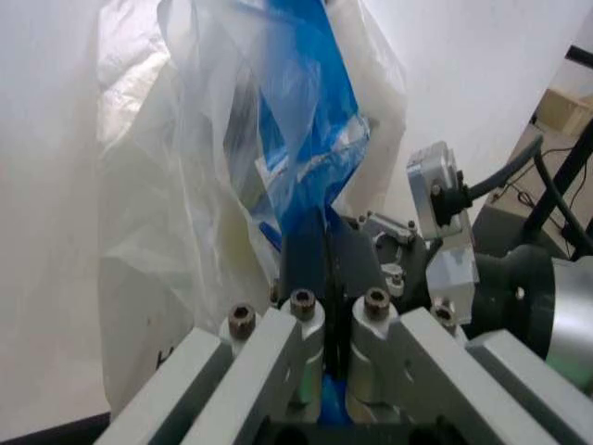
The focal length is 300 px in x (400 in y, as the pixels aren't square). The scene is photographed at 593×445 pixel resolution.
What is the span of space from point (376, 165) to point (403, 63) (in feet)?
0.33

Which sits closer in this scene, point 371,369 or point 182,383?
point 182,383

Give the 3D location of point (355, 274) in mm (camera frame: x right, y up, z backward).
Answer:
(20, -13, -100)

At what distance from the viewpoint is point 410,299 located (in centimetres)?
20.9

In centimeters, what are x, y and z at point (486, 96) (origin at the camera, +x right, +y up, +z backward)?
(30.6, 15.2, -47.7)

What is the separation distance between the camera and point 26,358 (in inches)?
14.10

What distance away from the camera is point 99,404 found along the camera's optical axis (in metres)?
0.44

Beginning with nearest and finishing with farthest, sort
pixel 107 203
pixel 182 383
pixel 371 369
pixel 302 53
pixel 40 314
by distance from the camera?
pixel 182 383, pixel 371 369, pixel 302 53, pixel 107 203, pixel 40 314

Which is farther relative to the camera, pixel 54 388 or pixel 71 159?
pixel 54 388

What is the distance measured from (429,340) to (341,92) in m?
0.08

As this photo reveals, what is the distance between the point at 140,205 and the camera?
0.815 ft

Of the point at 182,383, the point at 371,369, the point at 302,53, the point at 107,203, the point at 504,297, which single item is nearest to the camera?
the point at 182,383

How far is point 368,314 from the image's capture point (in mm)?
87

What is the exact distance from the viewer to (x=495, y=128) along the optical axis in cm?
52.4

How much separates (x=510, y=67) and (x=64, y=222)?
2.045 ft

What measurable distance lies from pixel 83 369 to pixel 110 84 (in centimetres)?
32.6

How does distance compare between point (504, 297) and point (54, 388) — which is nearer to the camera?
point (504, 297)

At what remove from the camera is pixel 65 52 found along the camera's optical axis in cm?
24.4

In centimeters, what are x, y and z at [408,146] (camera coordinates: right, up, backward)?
(17.1, 8.8, -45.5)

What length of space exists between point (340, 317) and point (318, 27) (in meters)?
0.08

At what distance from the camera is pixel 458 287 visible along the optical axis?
19.7 cm

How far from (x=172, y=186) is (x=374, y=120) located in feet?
0.78

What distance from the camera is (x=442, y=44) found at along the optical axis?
0.40m
